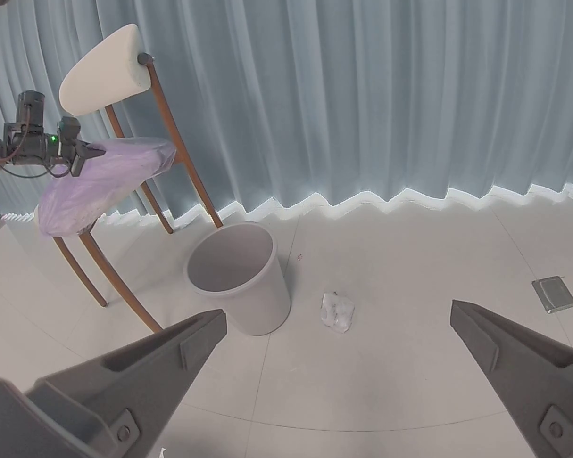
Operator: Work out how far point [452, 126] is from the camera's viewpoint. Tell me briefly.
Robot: It's roughly 66.2 centimetres from the lens.
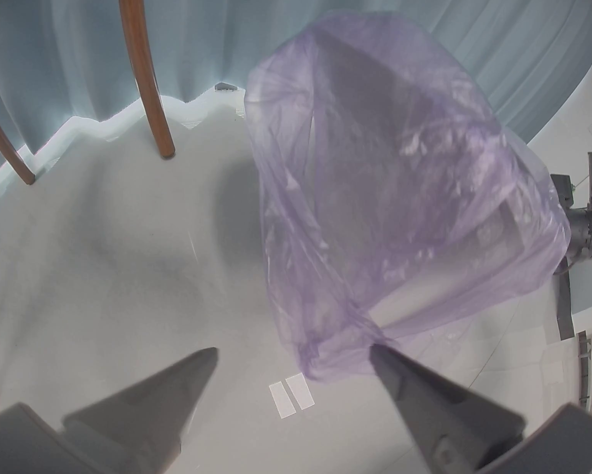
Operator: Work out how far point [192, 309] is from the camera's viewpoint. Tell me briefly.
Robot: It's roughly 21.1 centimetres from the lens.
